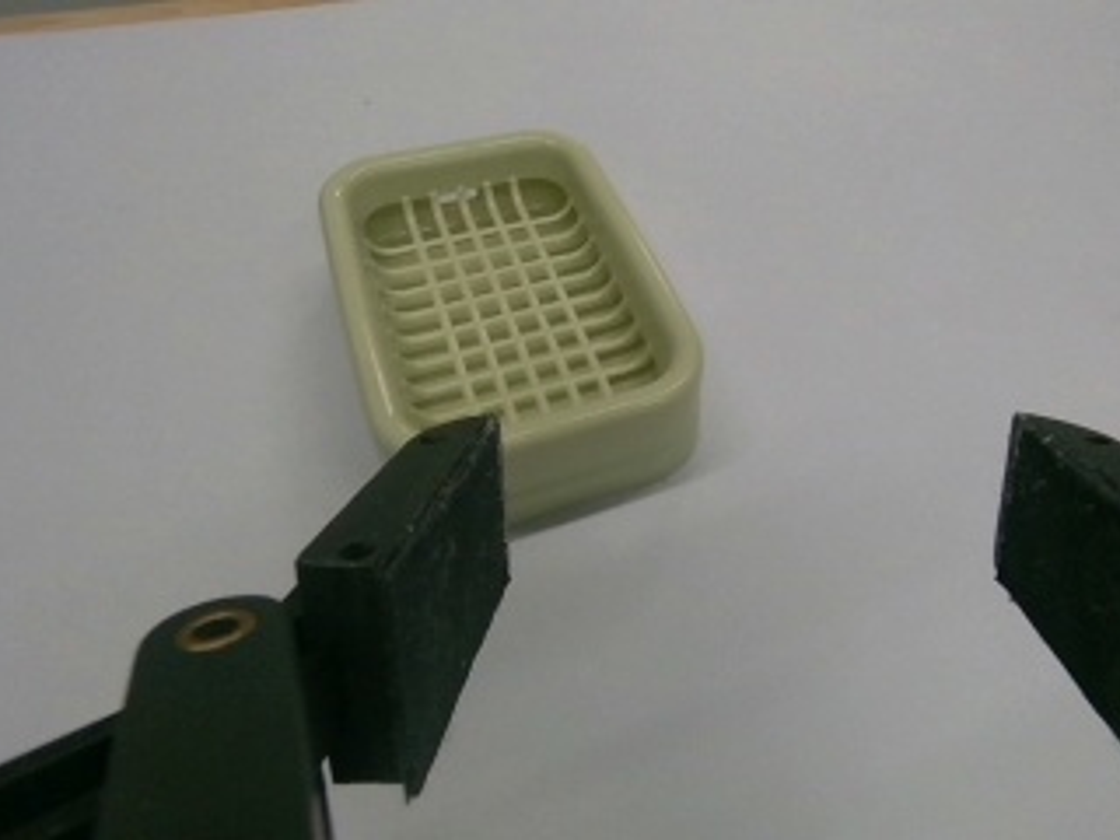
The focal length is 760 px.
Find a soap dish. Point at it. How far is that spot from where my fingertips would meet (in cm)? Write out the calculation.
Where the fingertips would meet: at (737, 470), depth: about 11.4 cm
Soap dish: at (512, 323), depth: about 21.9 cm
Forward = object depth - fingertip depth = 21.9 - 11.4 = 10.5 cm
Right of the fingertips: about -5.5 cm
Down from the fingertips: about -3.5 cm
Total distance = sqrt(forward^2 + right^2 + down^2) = sqrt(10.5^2 + (-5.5)^2 + (-3.5)^2) = 12.4 cm
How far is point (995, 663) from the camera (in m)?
0.184
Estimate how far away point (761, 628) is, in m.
0.186
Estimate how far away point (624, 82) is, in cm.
33.3
